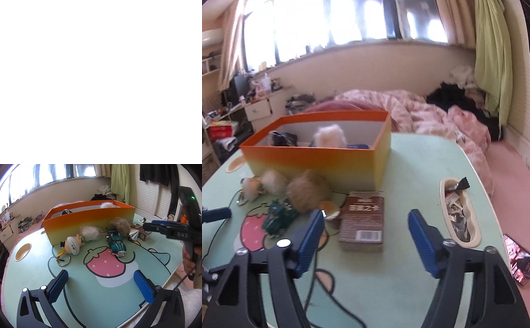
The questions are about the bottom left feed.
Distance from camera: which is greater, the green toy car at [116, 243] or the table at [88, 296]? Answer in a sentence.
Comparing the green toy car at [116, 243] with the table at [88, 296], the object at greater depth is the green toy car.

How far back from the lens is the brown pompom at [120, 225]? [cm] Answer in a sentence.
Seen from the camera, the brown pompom at [120, 225] lies at a depth of 15.3 cm.

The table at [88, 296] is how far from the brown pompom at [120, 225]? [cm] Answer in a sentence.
The direct distance between the brown pompom at [120, 225] and the table at [88, 296] works out to 14.1 cm.

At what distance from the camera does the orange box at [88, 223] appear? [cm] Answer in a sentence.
Relative to the camera, the orange box at [88, 223] sits at a depth of 16.6 cm.

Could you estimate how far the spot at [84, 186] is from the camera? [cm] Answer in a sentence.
The distance from the camera to the spot at [84, 186] is 103.3 cm.

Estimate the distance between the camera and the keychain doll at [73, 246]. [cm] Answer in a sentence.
The distance from the camera to the keychain doll at [73, 246] is 12.6 cm.

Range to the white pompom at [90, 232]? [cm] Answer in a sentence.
Measured from the camera, the white pompom at [90, 232] is 14.8 cm away.

